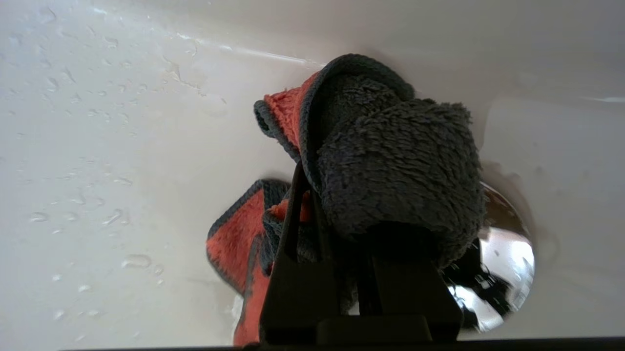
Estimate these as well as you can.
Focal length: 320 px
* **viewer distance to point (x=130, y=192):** 17 centimeters
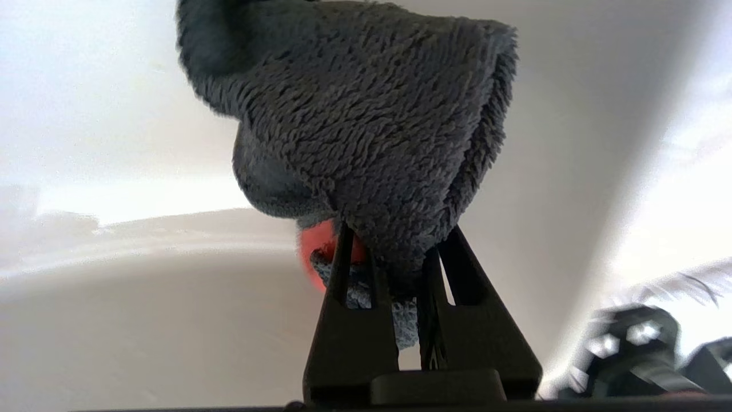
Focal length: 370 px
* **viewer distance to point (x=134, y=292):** 23 centimeters
